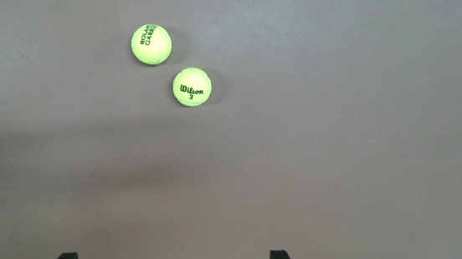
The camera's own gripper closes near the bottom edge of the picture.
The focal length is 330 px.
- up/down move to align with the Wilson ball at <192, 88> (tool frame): 0.101 meters up.
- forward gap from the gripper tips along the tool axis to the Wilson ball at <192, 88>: 0.399 meters.
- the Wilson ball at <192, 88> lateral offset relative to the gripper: 0.008 meters right.
